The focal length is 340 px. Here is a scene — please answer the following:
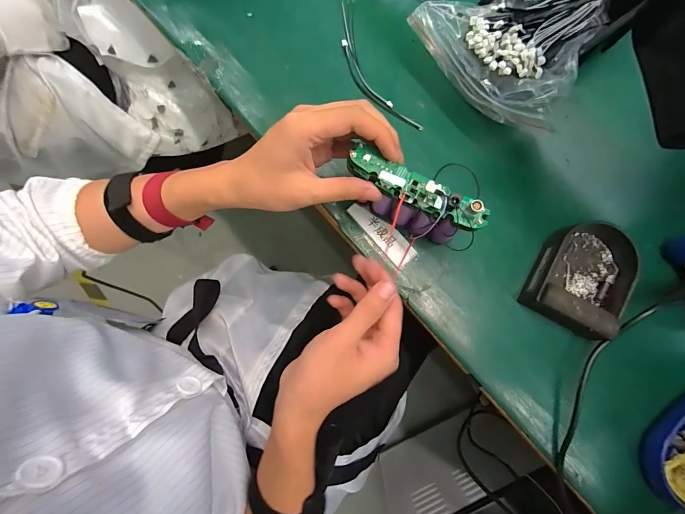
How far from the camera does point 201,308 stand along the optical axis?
491mm

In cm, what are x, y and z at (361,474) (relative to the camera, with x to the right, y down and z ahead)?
(2.7, 31.0, 47.9)

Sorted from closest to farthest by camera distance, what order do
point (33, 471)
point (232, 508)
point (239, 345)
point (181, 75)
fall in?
point (33, 471) → point (232, 508) → point (239, 345) → point (181, 75)

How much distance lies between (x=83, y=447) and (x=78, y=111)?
567 millimetres

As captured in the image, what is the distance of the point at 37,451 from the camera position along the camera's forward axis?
0.185 meters

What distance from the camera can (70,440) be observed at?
202 mm

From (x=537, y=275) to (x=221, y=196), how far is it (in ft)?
0.992

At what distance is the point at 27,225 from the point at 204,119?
35.4 cm

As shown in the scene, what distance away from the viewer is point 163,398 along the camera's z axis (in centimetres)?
26.5

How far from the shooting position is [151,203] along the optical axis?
0.307 m

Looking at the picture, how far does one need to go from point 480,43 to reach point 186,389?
401 mm

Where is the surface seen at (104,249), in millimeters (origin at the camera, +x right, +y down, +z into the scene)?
(-242, -8, 343)

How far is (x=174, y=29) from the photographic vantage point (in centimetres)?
39.4

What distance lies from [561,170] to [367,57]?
9.75 inches

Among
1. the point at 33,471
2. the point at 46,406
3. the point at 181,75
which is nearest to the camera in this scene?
the point at 33,471

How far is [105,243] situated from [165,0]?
0.980 ft

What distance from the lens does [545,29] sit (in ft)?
1.092

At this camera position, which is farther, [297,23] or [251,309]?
[251,309]

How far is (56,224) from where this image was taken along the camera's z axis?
0.312 m

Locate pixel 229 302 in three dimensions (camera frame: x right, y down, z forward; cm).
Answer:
(-17.1, 6.9, 51.0)

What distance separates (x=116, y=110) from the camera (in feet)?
1.800

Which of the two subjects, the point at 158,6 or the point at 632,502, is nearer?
the point at 632,502

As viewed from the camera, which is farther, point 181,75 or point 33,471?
point 181,75
